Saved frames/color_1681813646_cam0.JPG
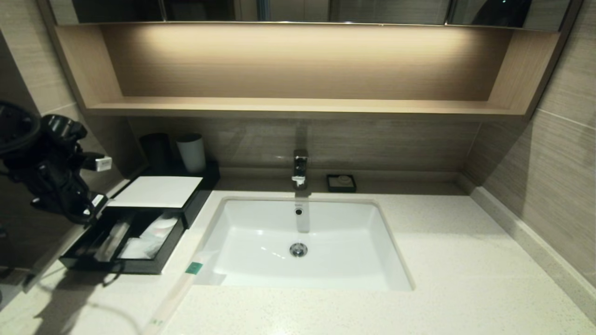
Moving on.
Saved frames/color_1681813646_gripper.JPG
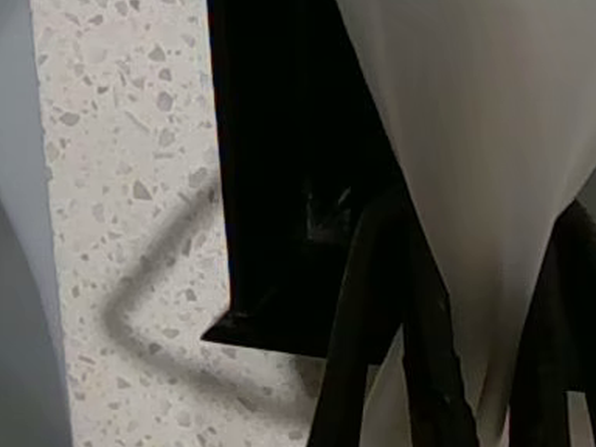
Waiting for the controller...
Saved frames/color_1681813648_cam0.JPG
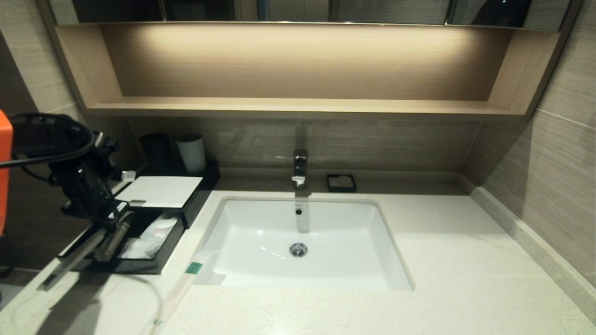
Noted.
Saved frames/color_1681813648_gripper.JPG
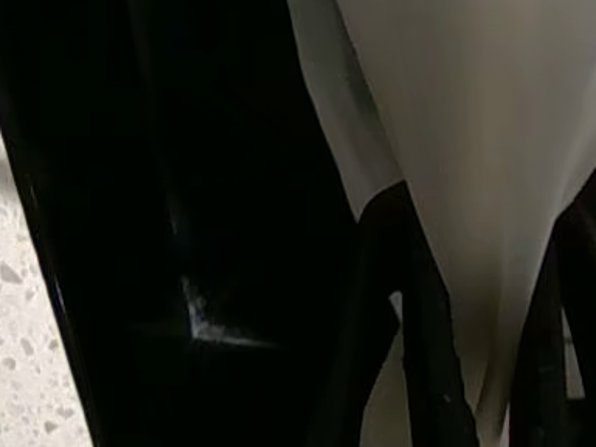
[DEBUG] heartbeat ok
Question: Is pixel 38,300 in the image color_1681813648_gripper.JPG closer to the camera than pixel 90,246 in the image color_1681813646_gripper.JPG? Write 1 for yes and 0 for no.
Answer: 1

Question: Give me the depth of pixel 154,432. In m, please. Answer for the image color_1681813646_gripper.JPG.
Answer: ~0.280 meters

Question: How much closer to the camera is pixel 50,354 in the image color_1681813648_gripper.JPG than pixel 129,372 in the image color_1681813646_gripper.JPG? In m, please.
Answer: 0.041 meters

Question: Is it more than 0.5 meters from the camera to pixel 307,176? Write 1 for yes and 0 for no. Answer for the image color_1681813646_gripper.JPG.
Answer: 0

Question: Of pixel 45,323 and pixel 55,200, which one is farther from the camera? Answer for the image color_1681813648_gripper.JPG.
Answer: pixel 45,323

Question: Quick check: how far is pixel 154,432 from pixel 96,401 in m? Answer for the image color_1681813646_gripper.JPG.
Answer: ~0.018 meters

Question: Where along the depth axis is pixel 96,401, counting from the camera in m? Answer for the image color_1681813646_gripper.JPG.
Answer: ~0.282 meters

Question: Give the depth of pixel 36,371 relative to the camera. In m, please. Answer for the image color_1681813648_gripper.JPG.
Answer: ~0.240 meters

